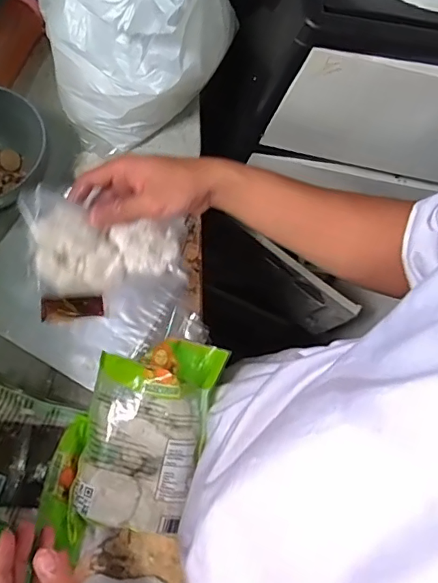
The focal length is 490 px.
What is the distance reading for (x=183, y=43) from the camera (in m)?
0.541

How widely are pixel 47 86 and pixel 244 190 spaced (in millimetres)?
375

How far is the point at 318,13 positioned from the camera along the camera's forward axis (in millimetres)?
462

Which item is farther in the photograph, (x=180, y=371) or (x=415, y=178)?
(x=415, y=178)

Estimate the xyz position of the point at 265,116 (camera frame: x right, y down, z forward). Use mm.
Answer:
(56, -220, 610)

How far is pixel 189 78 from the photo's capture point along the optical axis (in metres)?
0.575

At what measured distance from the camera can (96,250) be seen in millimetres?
402

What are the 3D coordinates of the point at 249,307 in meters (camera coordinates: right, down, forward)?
(0.064, 0.032, 1.213)

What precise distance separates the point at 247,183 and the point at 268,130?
208mm

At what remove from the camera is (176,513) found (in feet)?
1.571

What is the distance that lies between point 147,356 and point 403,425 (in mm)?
304

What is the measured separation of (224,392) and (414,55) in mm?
380

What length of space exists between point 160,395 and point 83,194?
197 mm

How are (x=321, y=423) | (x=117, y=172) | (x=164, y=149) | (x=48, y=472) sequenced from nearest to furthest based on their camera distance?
(x=321, y=423) → (x=117, y=172) → (x=48, y=472) → (x=164, y=149)

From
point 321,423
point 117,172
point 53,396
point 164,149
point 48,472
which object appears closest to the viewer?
point 321,423

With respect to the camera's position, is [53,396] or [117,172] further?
[53,396]

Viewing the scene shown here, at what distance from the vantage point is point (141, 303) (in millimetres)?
554

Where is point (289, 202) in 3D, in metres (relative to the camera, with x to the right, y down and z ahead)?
(0.060, -0.081, 0.446)

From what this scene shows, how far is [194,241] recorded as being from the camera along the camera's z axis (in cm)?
59.8

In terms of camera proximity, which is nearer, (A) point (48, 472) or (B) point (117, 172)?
(B) point (117, 172)

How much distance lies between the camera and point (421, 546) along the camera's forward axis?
0.261 meters

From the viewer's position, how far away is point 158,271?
0.425 metres

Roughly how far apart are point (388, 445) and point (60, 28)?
0.545 meters
